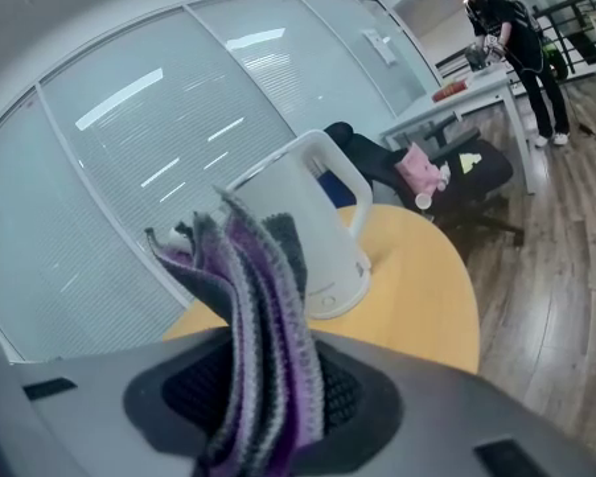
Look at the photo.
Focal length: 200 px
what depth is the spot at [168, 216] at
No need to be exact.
83 centimetres
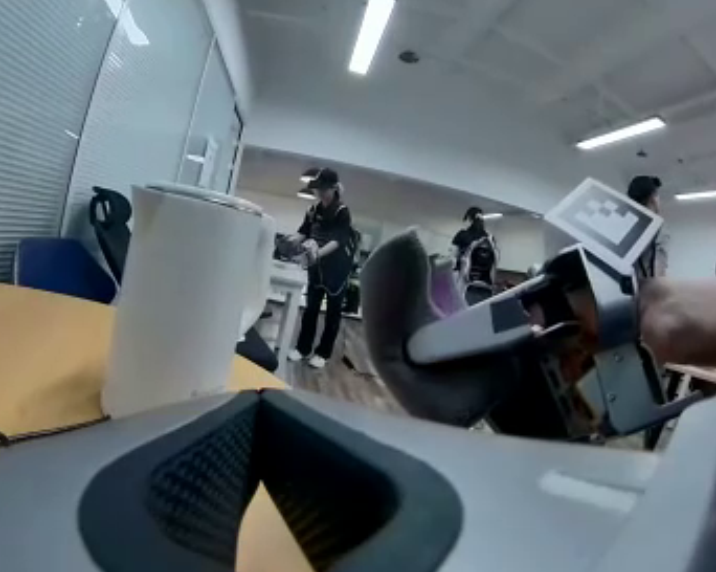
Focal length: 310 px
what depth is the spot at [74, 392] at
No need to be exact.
26 centimetres
